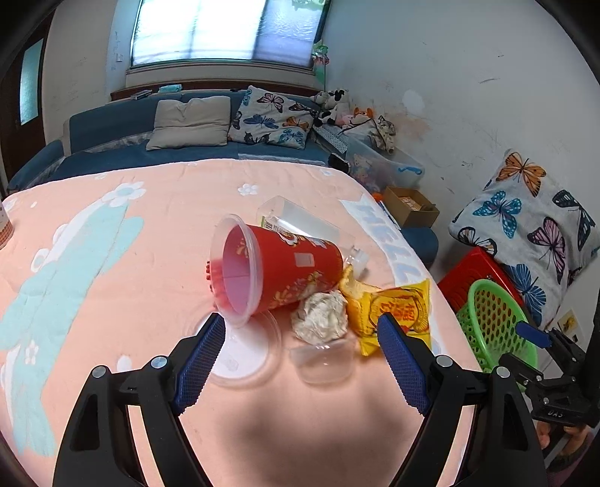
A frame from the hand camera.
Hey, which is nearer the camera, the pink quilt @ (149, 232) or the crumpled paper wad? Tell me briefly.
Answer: Closer: the crumpled paper wad
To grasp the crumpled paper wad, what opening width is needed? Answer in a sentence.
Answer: I'd estimate 5.5 cm.
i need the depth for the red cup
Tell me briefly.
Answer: 17.1 cm.
